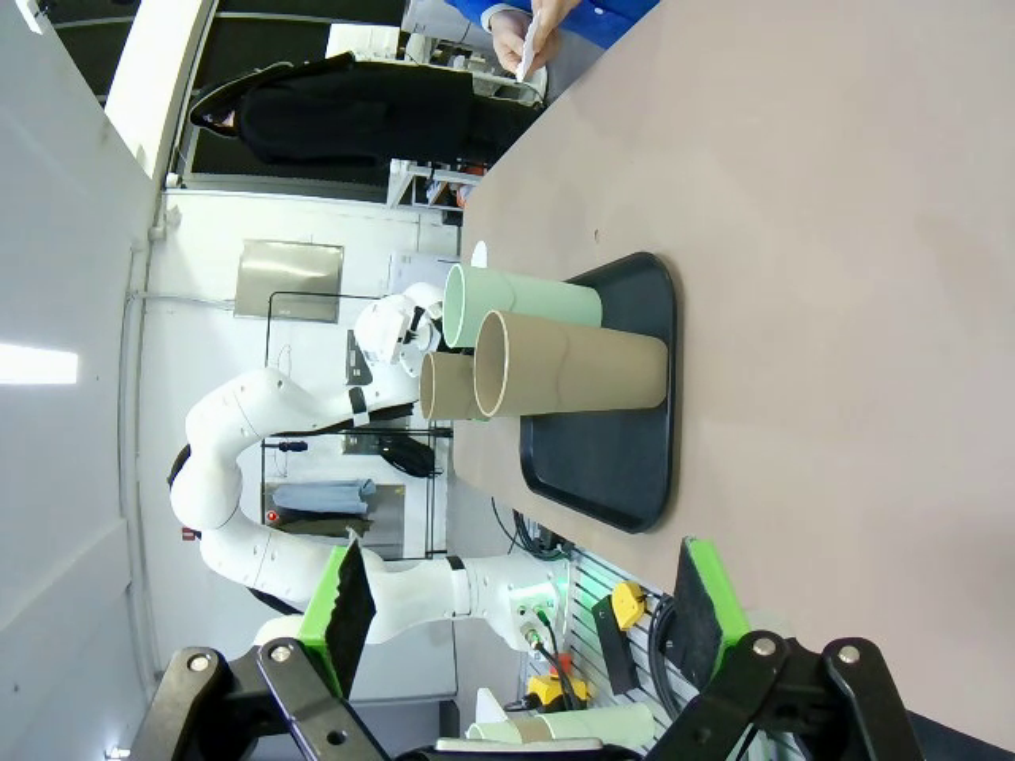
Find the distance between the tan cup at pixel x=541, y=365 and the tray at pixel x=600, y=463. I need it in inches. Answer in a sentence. From the tan cup at pixel x=541, y=365 to the tray at pixel x=600, y=463 it is 8.2 in.
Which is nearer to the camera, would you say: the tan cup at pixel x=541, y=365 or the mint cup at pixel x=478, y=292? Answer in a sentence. In the comparison between the tan cup at pixel x=541, y=365 and the mint cup at pixel x=478, y=292, the closer to the camera is the tan cup.
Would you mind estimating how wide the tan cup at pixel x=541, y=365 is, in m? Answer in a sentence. The width across the tan cup at pixel x=541, y=365 works out to 0.070 m.
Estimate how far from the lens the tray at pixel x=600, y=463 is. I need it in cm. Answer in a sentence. Measured from the camera, the tray at pixel x=600, y=463 is 60.6 cm away.
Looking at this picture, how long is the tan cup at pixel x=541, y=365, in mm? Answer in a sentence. Measured end to end, the tan cup at pixel x=541, y=365 is approximately 168 mm.
